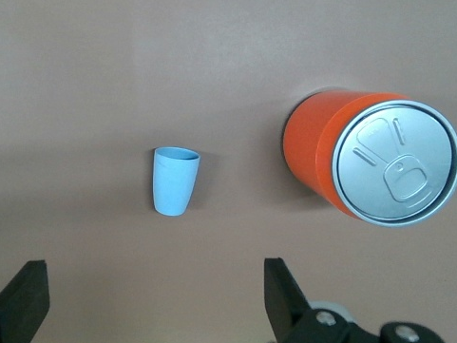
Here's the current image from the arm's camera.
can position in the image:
(369, 155)
